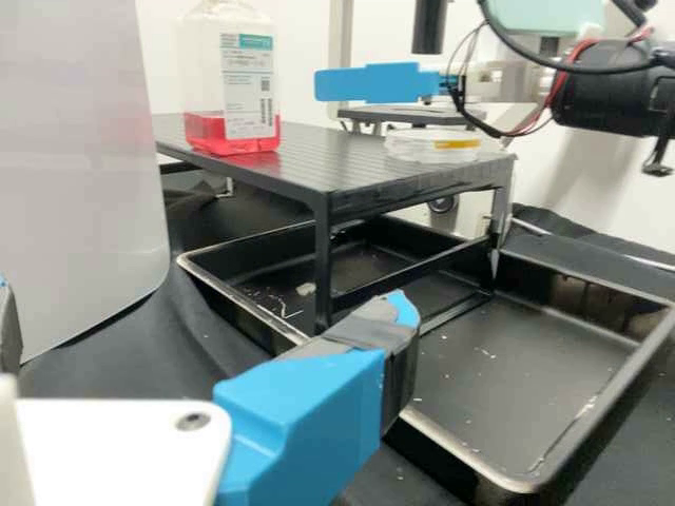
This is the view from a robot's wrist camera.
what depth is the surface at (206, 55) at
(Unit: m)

Estimated at 0.409 meters.

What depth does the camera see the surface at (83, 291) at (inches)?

Looks like 16.3 inches.

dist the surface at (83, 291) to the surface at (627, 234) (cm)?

About 71.0 centimeters apart.

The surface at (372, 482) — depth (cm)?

Somewhere near 27.4 centimeters.

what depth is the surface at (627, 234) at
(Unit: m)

Estimated at 0.702 meters.

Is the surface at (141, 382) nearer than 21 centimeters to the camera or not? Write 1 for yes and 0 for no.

0

